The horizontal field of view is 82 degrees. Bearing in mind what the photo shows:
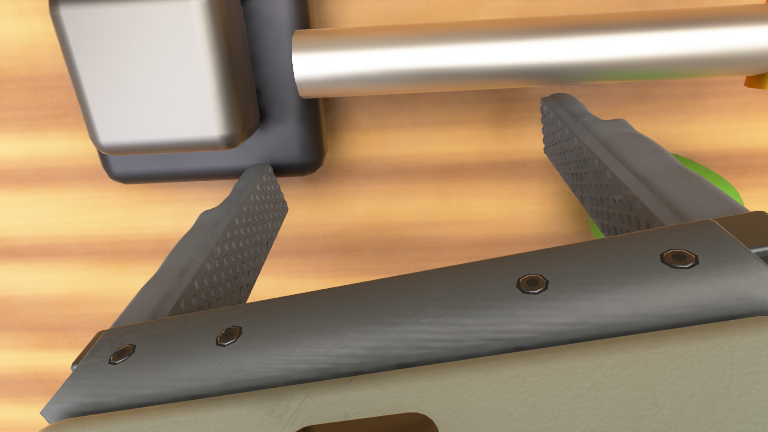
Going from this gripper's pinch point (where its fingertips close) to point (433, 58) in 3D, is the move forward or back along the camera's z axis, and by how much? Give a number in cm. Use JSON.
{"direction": "back", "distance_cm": 4.5}

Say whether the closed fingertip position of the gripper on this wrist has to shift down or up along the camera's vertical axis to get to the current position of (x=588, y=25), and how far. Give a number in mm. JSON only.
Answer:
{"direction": "up", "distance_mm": 35}

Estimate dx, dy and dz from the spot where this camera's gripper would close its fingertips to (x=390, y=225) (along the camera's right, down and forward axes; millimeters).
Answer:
(-5, 29, 47)

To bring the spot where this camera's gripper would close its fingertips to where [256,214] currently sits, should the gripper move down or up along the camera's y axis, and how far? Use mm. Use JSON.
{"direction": "down", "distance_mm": 24}

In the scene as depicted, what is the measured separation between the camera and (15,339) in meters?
0.264

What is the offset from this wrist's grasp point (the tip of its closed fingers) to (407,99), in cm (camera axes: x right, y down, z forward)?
(0.2, -3.0, 2.1)

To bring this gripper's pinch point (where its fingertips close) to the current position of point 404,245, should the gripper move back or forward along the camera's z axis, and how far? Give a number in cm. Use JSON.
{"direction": "forward", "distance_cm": 5.1}

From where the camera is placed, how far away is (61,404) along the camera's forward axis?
7.1 centimetres

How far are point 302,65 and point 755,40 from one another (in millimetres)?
139

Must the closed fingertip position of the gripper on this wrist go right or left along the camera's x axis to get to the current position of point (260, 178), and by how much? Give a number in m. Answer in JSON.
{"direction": "left", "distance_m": 0.057}

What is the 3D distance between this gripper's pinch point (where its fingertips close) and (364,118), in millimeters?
37

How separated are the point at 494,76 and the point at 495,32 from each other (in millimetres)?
13

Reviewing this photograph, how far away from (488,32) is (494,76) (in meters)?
0.013

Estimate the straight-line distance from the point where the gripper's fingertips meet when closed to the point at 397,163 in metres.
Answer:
0.033

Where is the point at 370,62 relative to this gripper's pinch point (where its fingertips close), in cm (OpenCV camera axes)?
(-1.3, -2.4, -4.4)

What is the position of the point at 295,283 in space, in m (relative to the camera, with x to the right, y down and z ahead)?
(-0.049, 0.037, 0.246)

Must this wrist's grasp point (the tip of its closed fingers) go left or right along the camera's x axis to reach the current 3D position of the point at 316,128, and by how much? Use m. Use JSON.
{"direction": "left", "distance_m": 0.037}

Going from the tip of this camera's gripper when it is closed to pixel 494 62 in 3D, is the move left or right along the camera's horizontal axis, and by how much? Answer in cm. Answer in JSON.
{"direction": "right", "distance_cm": 2.6}

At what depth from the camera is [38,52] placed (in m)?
0.199

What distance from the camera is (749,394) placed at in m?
0.045
